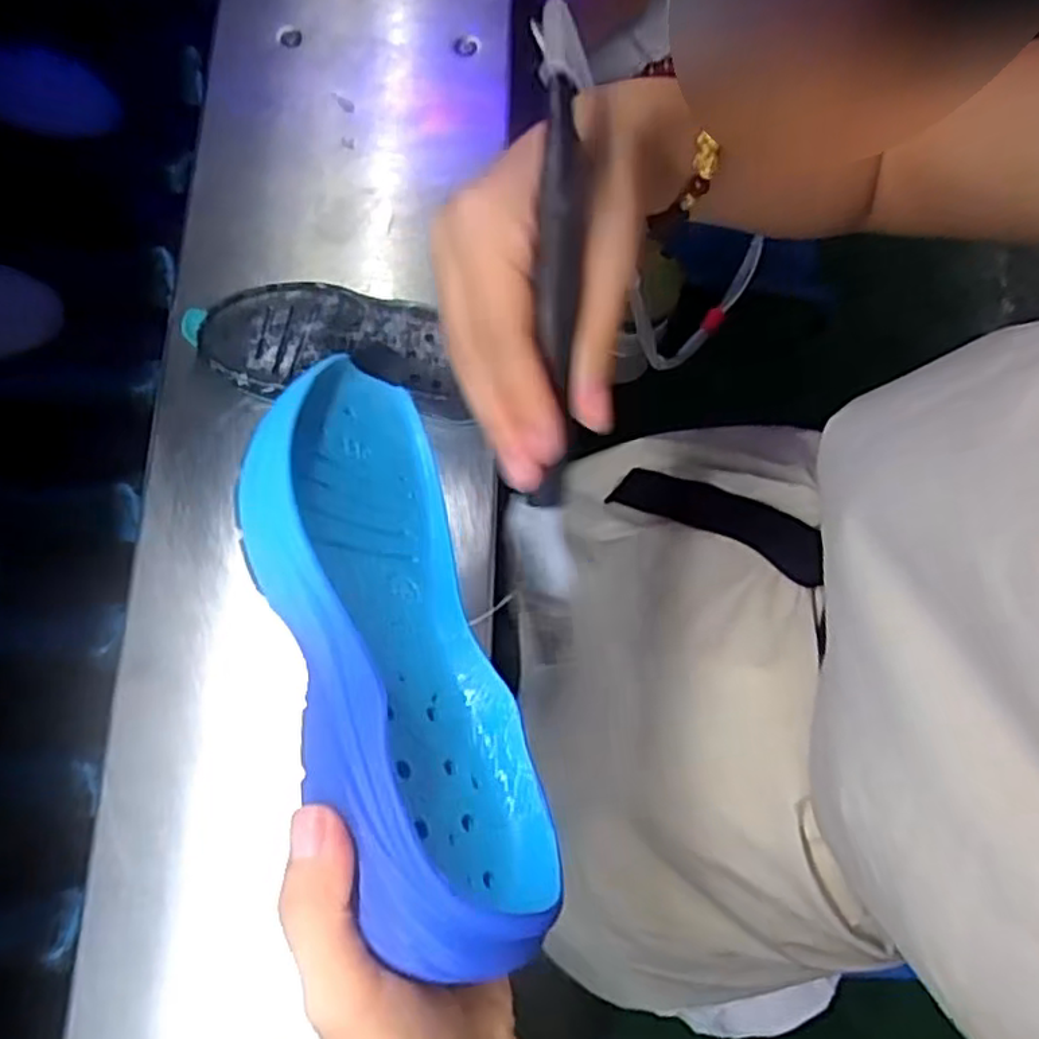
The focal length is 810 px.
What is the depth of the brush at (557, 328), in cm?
25.2
